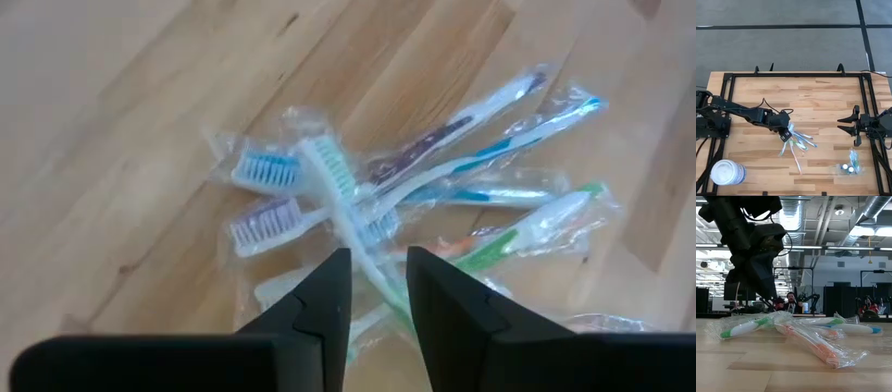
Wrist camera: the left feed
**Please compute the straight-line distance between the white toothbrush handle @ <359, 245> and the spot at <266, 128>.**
My estimate is 6.9 cm.

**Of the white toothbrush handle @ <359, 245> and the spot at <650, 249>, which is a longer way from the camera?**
The spot at <650, 249> is more distant.

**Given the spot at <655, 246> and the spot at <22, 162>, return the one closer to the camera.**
Closer: the spot at <22, 162>

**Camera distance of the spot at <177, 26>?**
Depth: 15.5 cm.

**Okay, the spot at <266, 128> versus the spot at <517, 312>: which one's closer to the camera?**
The spot at <517, 312>, it seems.

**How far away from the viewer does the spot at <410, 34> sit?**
It's about 19.0 cm away.

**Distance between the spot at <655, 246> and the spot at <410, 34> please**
Somewhere around 21.1 cm.

